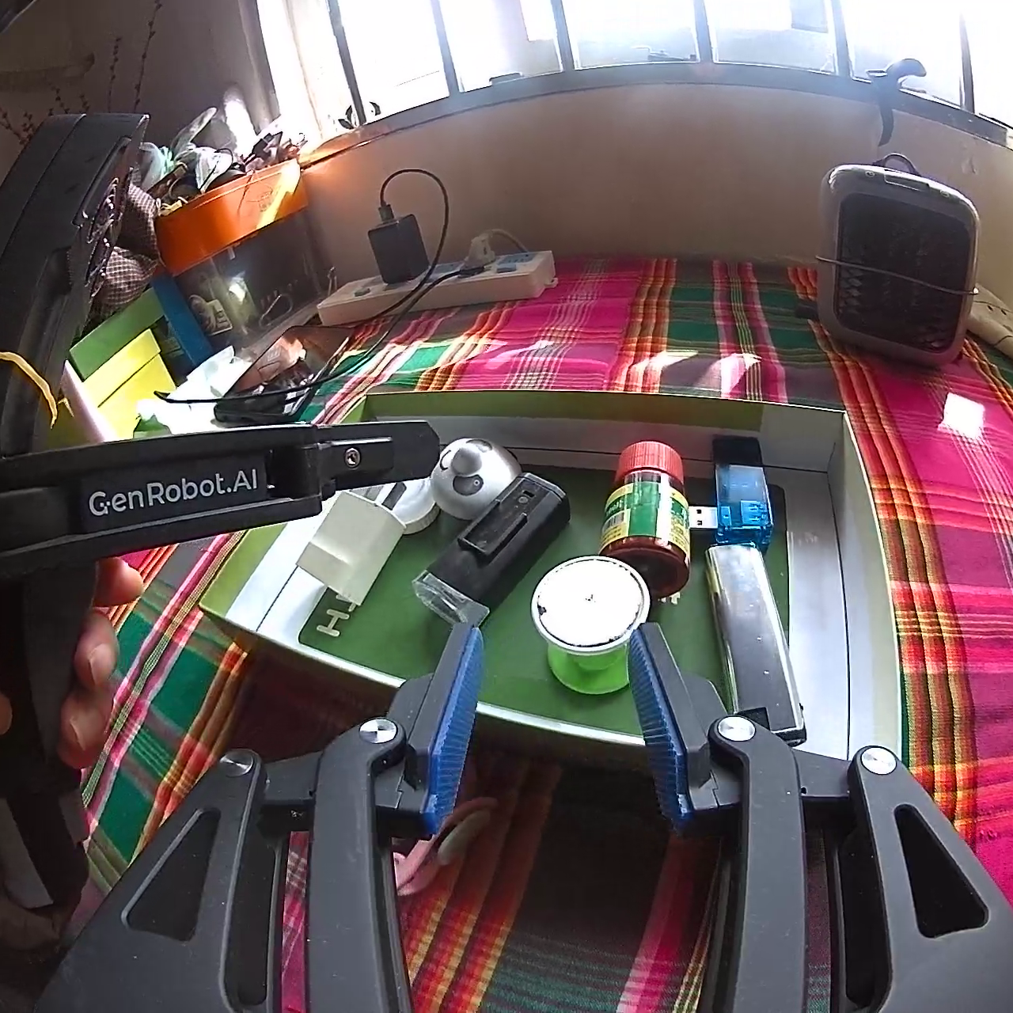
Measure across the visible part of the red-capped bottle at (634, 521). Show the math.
Physical size: about 3.0 cm
Edge pixels: (604, 520), (689, 523)
Size in pixels = sqrt((689 - 604)^2 + (523 - 520)^2) = 85 px
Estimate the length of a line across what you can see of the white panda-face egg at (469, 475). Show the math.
Physical size: about 3.9 cm
Edge pixels: (441, 510), (495, 444)
Size in pixels = sqrt((495 - 441)^2 + (510 - 444)^2) = 85 px
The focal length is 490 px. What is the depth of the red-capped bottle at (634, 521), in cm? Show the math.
Depth = focal length * physical size / size in pixels = 490 * 3.0 / 85 = 17.3 cm
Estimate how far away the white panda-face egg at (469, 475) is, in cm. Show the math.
Depth = focal length * physical size / size in pixels = 490 * 3.9 / 85 = 22.5 cm
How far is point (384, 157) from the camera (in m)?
0.456
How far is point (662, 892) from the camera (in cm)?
10.5
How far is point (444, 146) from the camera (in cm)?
43.2
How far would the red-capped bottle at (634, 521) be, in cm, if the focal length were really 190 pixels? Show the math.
Depth = focal length * physical size / size in pixels = 190 * 3.0 / 85 = 6.7 cm
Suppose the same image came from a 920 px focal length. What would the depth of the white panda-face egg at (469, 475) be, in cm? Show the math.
Depth = focal length * physical size / size in pixels = 920 * 3.9 / 85 = 42.2 cm
